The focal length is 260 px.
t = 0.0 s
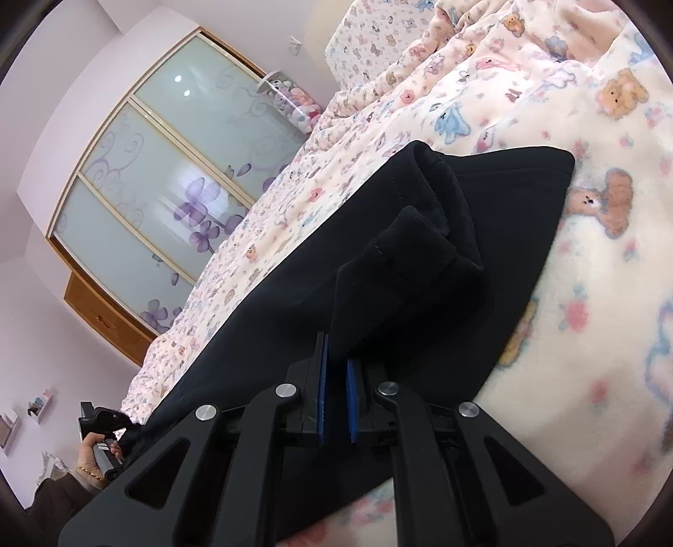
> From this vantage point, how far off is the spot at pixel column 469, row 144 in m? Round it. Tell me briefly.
Maybe 0.15 m.
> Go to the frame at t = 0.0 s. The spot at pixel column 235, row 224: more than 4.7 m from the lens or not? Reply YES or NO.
NO
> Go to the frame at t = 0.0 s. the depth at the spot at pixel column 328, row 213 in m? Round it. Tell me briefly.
0.30 m.
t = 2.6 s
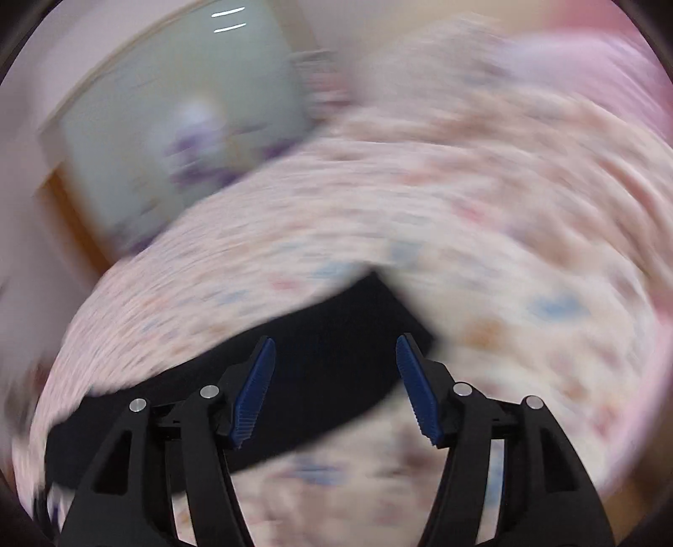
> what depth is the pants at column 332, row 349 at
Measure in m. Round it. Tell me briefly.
Approximately 0.25 m.
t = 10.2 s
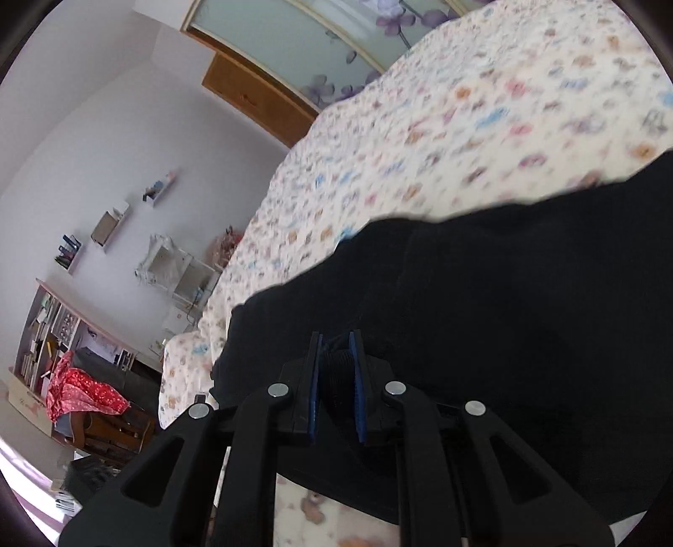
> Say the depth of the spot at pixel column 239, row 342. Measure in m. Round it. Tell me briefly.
0.37 m, roughly.
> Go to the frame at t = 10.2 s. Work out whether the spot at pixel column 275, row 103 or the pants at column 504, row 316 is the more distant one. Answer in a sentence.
The spot at pixel column 275, row 103 is deeper.
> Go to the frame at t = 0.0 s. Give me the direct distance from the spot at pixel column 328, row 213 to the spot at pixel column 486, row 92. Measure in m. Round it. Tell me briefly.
Around 0.22 m.
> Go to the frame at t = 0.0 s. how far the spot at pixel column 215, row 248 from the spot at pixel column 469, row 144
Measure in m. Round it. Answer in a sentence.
They're about 2.23 m apart.
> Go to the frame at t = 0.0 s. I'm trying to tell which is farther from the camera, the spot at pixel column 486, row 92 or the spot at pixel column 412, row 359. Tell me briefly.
Probably the spot at pixel column 486, row 92.
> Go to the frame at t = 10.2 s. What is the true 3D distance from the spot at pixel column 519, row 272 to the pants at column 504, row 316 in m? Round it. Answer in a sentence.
It comes to 0.03 m.
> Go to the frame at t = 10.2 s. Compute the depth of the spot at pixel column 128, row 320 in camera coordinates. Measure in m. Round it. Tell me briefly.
1.68 m or so.
